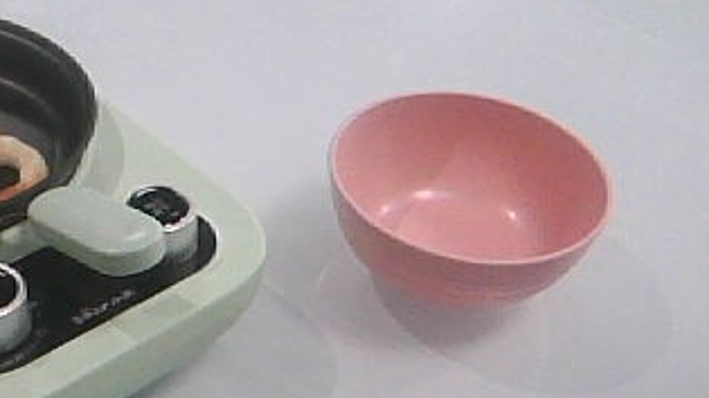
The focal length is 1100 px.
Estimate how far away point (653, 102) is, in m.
0.696
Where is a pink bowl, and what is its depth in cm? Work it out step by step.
Pixel: (469, 201)
Opposite edges: (334, 199), (611, 199)
Span in pixels = 611 - 334 = 277 px
True span ≈ 13.3 cm
Depth = focal length * true span / span in pixels = 1100 * 13.3 / 277 = 52.8 cm
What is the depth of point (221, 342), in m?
0.515
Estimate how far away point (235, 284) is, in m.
0.459
